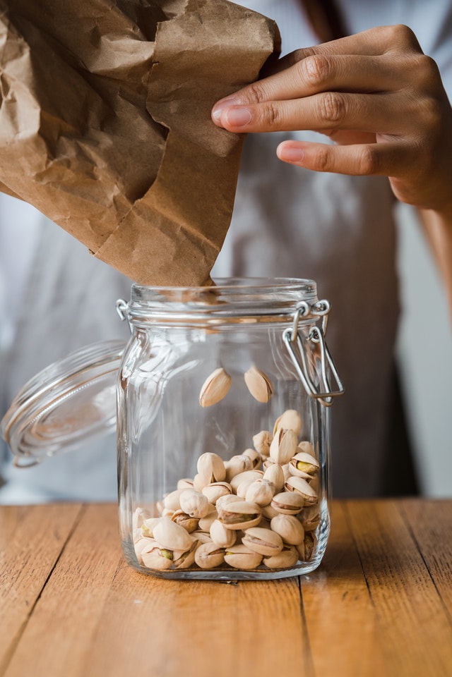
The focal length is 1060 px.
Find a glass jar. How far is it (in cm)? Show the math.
Location: (225, 431)
Edge pixels: (219, 579), (232, 278)
Span in pixels = √((232 - 219)² + (579 - 278)²) = 301 px
Physical span ≈ 14.5 cm
Depth = focal length · physical span / span in pixels = 1060 · 14.5 / 301 = 51.1 cm
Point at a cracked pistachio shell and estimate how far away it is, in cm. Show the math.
Location: (239, 515)
Edge pixels: (218, 515), (260, 514)
Span in pixels = √((260 - 218)² + (515 - 514)²) = 42 px
Physical span ≈ 1.9 cm
Depth = focal length · physical span / span in pixels = 1060 · 1.9 / 42 = 48.0 cm
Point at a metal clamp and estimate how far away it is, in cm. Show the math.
Location: (305, 349)
Edge pixels: (302, 301), (325, 405)
Span in pixels = √((325 - 302)² + (405 - 301)²) = 107 px
Physical span ≈ 5.2 cm
Depth = focal length · physical span / span in pixels = 1060 · 5.2 / 107 = 51.5 cm
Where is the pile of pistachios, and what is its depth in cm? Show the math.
Location: (239, 508)
Edge pixels: (137, 558), (318, 468)
Span in pixels = √((318 - 137)² + (558 - 468)²) = 202 px
Physical span ≈ 9.4 cm
Depth = focal length · physical span / span in pixels = 1060 · 9.4 / 202 = 49.3 cm
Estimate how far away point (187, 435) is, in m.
0.520
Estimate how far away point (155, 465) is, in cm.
52.4
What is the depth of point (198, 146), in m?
0.482
